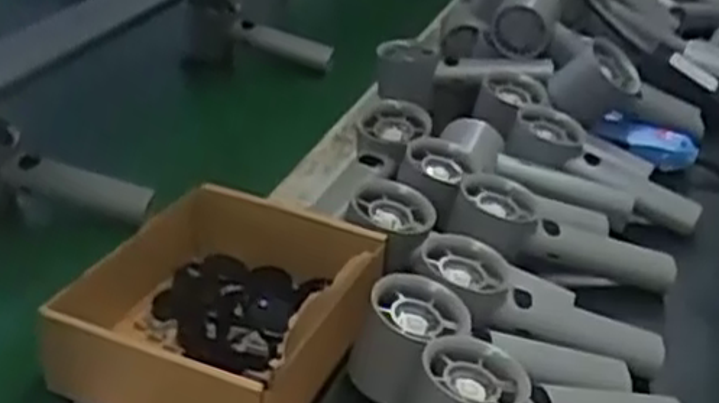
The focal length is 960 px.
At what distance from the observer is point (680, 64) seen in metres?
0.935

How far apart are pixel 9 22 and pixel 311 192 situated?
93.9 centimetres

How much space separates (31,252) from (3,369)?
108 millimetres

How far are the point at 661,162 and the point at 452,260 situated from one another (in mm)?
317

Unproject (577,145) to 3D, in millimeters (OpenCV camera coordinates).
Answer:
(172, -44, 754)

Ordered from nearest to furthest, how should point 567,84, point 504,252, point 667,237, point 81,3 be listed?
point 504,252 → point 667,237 → point 567,84 → point 81,3

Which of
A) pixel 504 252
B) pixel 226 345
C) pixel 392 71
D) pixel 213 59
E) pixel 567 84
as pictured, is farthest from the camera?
pixel 213 59

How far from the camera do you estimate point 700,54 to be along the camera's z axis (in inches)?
38.43

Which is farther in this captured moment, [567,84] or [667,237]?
[567,84]

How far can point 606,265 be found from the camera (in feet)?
2.168

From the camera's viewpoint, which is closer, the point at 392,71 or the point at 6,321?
the point at 6,321

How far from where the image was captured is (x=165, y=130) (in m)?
1.041

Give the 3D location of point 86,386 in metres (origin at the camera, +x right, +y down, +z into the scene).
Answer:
(-0.145, 0.098, 0.505)

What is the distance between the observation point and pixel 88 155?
1.106 m

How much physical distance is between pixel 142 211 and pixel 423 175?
0.658ft

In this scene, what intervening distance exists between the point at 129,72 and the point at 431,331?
620 mm

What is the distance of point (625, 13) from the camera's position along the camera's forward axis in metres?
1.010

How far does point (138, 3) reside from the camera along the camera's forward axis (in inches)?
52.90

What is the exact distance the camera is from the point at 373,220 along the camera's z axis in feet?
1.995

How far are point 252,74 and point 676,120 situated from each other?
410 millimetres

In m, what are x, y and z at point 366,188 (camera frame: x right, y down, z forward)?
(0.005, -0.009, 0.637)

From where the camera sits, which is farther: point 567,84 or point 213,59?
point 213,59

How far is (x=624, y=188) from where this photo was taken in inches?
29.47
